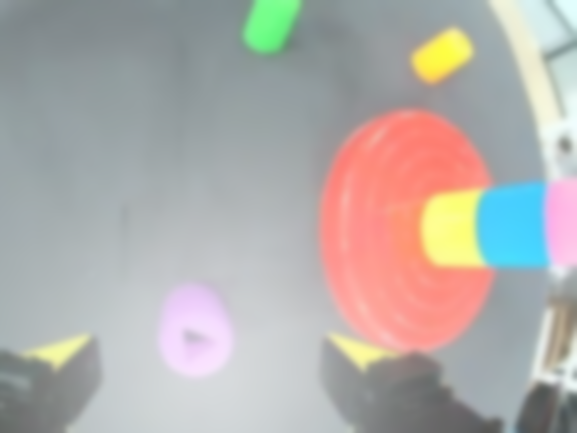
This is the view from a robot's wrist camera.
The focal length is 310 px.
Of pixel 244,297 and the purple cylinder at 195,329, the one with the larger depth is pixel 244,297.
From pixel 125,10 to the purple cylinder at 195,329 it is 21 centimetres.
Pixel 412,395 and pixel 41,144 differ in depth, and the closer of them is pixel 412,395.
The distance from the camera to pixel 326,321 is 18 centimetres.
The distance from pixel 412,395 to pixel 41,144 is 22 centimetres.
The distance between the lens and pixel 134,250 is 15 centimetres.
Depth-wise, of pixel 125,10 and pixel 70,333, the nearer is pixel 70,333.
